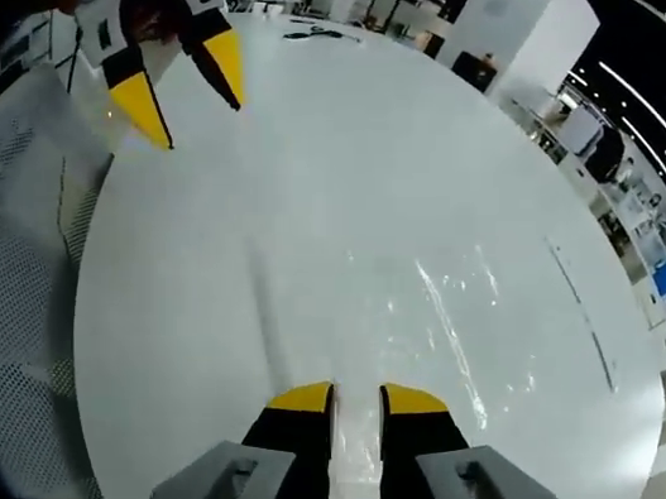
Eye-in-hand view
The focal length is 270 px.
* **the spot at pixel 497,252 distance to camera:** 271 mm
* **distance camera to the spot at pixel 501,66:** 1562 mm
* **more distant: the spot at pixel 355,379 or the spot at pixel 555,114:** The spot at pixel 555,114
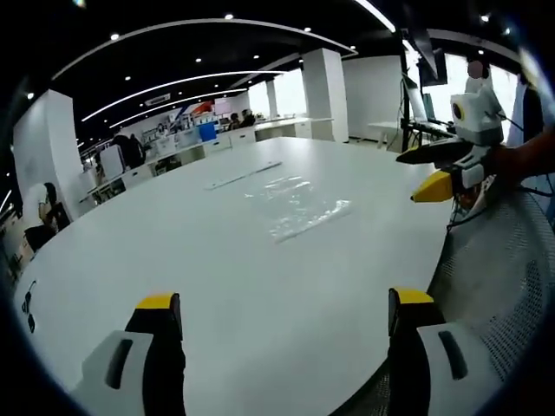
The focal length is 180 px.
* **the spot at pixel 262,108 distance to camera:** 6158 mm
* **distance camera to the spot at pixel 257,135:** 3112 mm
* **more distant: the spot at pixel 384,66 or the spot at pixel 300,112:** The spot at pixel 300,112
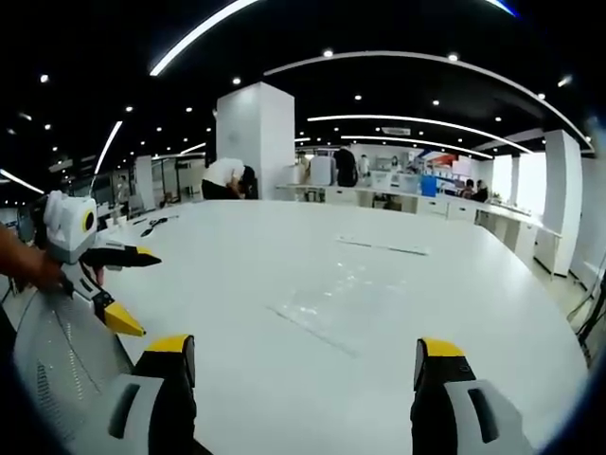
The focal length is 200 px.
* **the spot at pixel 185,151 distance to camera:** 4784 mm
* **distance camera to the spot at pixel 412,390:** 153 mm
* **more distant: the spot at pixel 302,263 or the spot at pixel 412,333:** The spot at pixel 302,263
